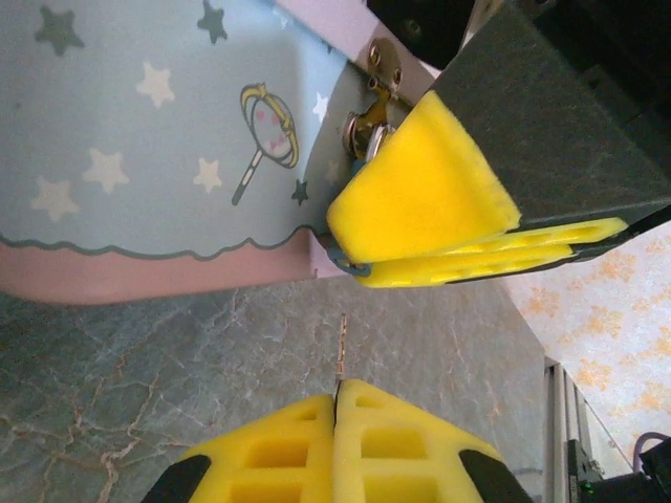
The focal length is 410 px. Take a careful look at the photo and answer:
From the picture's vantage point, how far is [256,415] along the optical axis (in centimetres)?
19.1

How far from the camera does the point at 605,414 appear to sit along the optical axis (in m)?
0.685

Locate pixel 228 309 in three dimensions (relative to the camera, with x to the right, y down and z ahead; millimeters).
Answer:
(-53, 30, 213)

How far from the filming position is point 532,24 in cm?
9.5

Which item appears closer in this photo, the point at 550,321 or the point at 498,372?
the point at 498,372

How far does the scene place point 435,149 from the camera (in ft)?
0.286

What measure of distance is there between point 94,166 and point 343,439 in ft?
0.187

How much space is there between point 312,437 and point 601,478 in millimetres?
596

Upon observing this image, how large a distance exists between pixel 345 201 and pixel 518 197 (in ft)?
0.119

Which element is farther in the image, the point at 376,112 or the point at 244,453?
the point at 376,112

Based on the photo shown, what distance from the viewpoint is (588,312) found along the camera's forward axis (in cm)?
67.2

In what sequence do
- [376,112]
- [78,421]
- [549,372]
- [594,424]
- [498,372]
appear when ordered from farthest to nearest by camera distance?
1. [549,372]
2. [594,424]
3. [498,372]
4. [78,421]
5. [376,112]

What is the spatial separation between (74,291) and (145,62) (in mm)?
37

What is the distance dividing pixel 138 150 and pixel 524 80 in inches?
3.15

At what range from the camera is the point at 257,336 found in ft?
0.715

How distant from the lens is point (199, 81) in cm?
7.2

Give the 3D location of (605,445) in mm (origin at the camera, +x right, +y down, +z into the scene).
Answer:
(422, 297, 626)

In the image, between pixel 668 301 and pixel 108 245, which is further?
pixel 668 301

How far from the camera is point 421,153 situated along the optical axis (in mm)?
88

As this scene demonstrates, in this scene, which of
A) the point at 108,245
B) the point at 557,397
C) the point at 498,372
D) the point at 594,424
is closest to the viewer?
the point at 108,245

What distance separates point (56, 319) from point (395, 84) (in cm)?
14.3

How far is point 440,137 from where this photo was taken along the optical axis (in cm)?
8.7

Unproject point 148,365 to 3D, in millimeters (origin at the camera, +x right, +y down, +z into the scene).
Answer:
(-73, 45, 165)
